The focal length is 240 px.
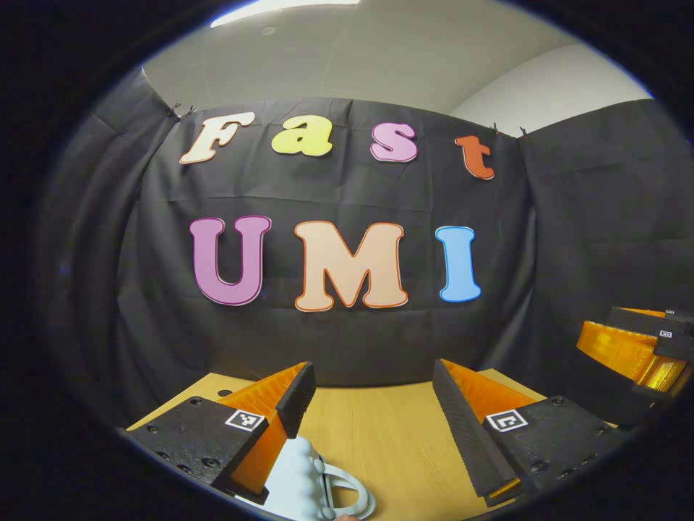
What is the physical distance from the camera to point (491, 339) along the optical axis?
2.242 ft

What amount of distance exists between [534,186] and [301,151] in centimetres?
107.9

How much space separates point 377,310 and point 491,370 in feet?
1.744

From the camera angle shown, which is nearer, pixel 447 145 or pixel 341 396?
pixel 341 396

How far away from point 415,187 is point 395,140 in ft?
0.819

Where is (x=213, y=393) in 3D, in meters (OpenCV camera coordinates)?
(-0.443, 0.464, 0.526)

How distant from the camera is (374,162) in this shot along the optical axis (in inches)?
28.64

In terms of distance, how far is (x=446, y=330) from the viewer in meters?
0.673

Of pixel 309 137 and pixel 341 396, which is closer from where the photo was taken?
pixel 341 396

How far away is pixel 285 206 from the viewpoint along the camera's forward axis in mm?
673

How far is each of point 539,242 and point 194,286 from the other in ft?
4.475

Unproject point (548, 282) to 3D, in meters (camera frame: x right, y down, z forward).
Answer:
(0.811, 0.099, 0.672)

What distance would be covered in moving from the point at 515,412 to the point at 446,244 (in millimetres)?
714

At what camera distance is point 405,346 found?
26.16 inches

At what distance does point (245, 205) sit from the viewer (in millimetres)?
665

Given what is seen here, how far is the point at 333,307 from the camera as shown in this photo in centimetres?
65.7

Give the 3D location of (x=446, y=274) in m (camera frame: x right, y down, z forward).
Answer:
(0.317, 0.051, 0.689)

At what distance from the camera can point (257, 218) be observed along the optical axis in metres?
0.646

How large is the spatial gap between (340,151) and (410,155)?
0.874 feet

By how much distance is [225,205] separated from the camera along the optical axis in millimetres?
661
